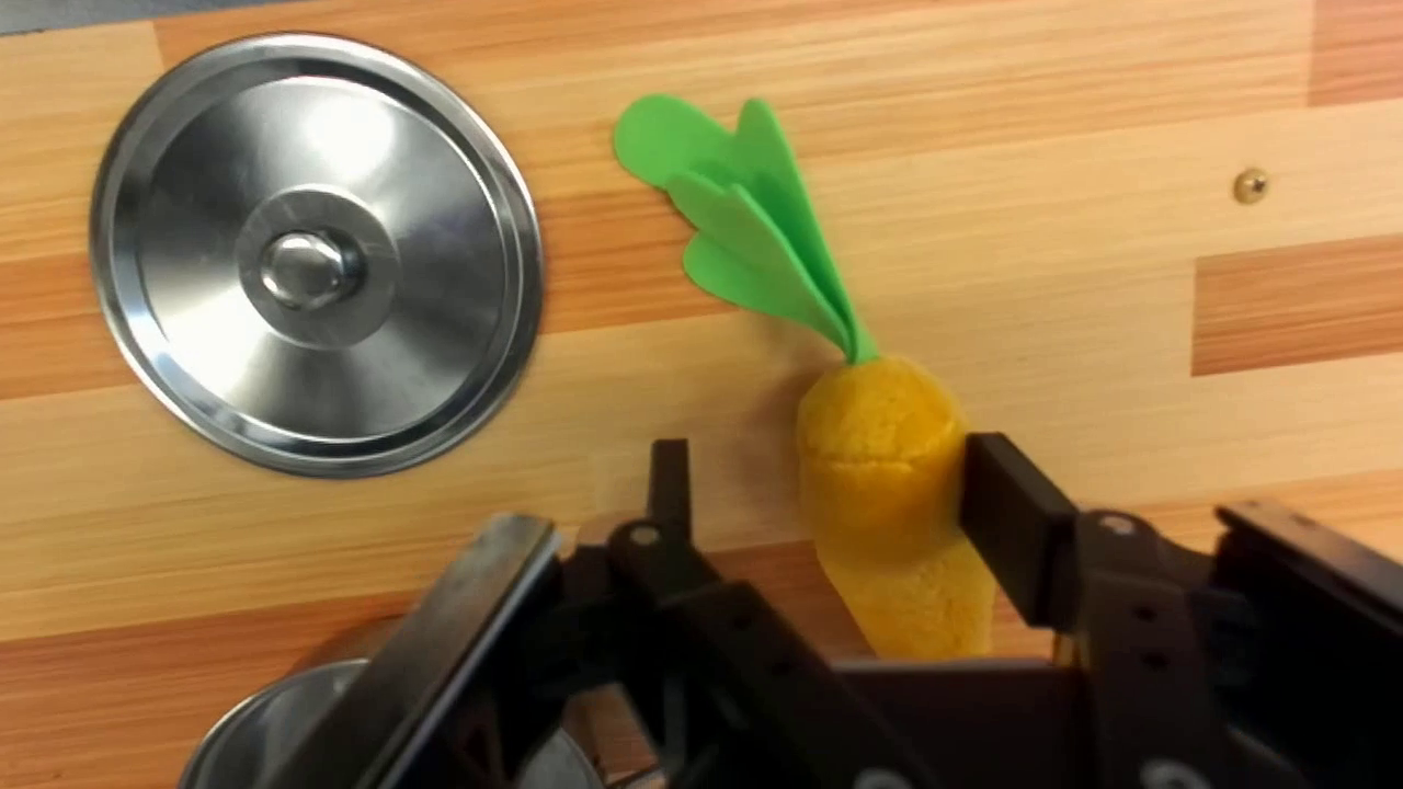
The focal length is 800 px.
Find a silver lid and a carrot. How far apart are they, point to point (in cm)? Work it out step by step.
Silver lid: pixel (318, 263), depth ≈ 18.2 cm
Carrot: pixel (882, 482), depth ≈ 16.4 cm
Gap in the image plane ≈ 13.3 cm
Depth gap = 18.2 - 16.4 = 1.8 cm
Distance = √(gap in the image plane² + depth gap²) = √(13.3² + 1.8²) = 13.4 cm
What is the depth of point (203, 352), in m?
0.186
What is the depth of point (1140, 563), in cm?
10.9
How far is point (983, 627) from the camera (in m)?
0.182
